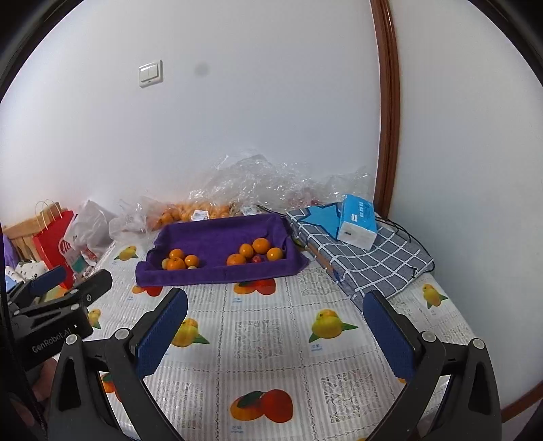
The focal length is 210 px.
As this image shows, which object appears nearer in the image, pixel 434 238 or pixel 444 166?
pixel 444 166

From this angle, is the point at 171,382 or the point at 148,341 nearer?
the point at 148,341

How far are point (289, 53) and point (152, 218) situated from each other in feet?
2.216

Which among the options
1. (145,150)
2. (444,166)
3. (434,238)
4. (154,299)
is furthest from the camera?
(145,150)

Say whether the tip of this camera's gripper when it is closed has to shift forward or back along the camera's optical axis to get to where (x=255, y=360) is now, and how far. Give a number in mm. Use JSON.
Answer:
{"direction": "forward", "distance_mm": 139}

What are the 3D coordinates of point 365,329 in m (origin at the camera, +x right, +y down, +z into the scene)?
(0.152, 0.165, 0.300)

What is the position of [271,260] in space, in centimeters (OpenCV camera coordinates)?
(-0.8, 6.3, 44.7)

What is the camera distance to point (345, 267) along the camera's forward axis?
376mm

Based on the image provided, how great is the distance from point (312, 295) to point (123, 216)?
542 millimetres

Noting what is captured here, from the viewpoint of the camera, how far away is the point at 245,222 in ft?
1.899

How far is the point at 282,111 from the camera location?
0.582m

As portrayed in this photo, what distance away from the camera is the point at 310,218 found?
53.1 cm

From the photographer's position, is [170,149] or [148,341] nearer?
[148,341]

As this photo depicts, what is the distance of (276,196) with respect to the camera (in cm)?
65.2

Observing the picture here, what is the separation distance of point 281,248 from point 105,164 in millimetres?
744

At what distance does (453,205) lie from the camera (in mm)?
401

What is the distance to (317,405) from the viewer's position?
20.2 cm

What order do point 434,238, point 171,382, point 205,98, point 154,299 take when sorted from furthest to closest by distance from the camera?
point 205,98, point 434,238, point 154,299, point 171,382

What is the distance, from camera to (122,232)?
58.5 centimetres

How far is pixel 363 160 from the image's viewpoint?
26.84 inches

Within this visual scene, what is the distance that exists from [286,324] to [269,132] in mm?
555

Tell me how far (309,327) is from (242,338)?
0.111 m

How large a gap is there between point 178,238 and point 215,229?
0.109m

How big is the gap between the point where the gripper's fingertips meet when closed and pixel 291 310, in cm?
24.8

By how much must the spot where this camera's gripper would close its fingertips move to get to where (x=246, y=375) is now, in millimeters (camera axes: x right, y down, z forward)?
(-43, 170, 118)

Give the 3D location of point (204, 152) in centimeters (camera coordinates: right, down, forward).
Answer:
(-23.5, -25.8, 62.6)

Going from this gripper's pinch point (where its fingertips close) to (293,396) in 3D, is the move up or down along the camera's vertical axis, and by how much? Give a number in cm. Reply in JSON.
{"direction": "down", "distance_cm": 18.7}
